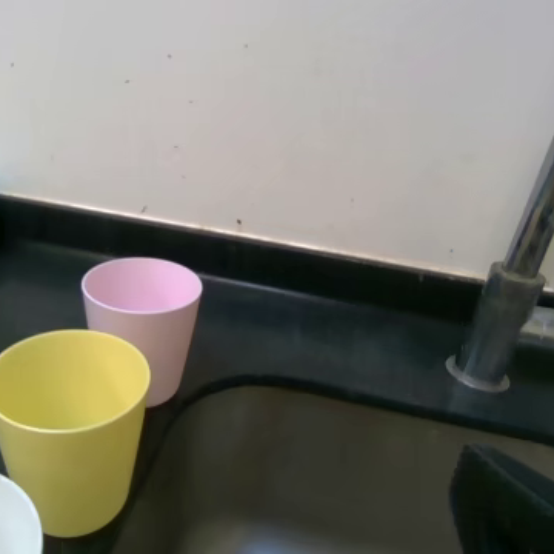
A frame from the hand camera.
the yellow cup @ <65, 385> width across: 65 mm
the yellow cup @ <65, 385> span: 99 mm
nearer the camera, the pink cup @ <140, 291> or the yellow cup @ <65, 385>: the yellow cup
